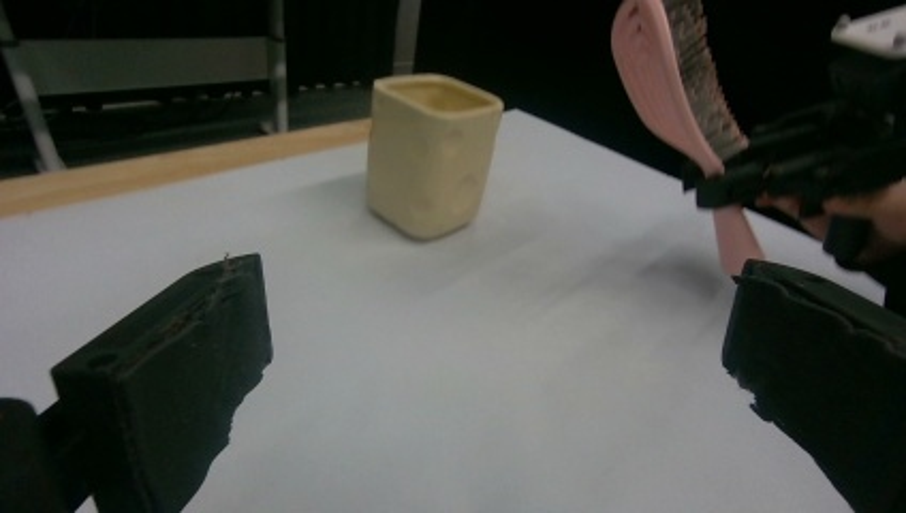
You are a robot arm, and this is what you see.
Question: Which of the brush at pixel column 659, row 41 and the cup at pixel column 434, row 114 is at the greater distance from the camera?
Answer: the cup

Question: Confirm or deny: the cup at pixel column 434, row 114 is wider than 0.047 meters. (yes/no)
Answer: yes

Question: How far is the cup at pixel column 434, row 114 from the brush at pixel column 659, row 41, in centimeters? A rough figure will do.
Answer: 14 centimeters

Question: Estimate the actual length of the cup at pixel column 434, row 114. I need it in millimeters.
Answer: 142 millimeters

